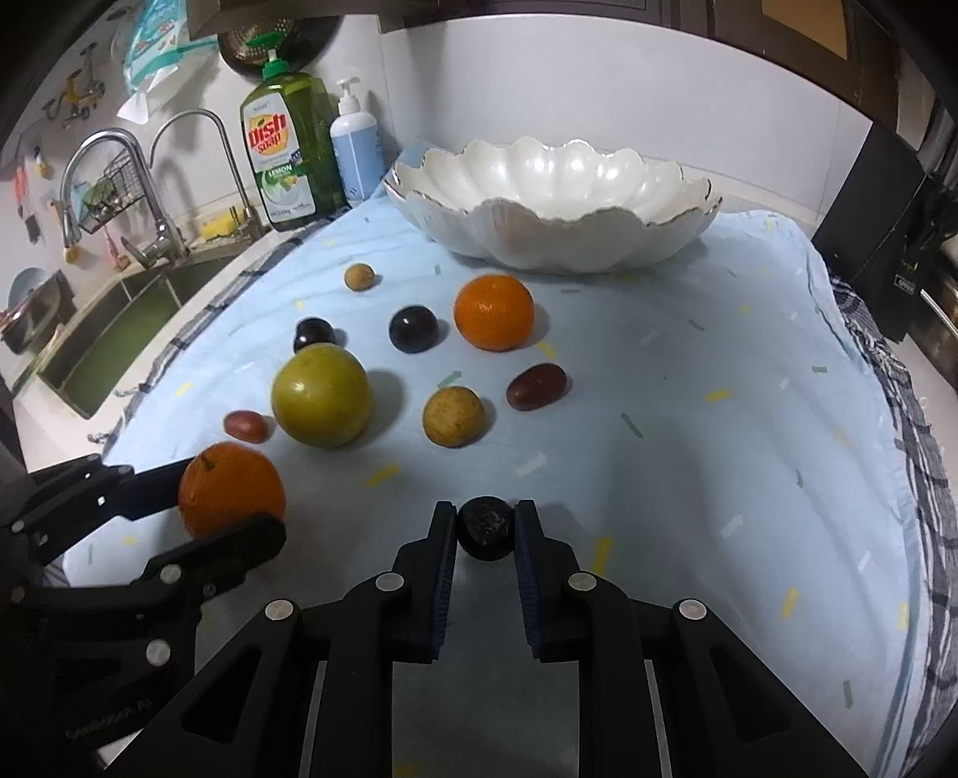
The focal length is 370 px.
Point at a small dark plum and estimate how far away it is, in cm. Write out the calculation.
Position in the image: (414, 328)
Edges: (388, 335), (437, 323)
Size in pixels = sqrt((437 - 388)**2 + (335 - 323)**2) = 50 px
Real size ~ 2.9 cm
Distance from the camera = focal length * real size / size in pixels = 370 * 2.9 / 50 = 21.5 cm
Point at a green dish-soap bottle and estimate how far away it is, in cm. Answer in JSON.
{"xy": [304, 179], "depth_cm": 35.1}
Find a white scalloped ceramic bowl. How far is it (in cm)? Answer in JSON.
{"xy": [593, 190], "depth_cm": 34.0}
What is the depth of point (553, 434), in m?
0.17
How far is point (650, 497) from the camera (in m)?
0.14
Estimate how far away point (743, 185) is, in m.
0.32
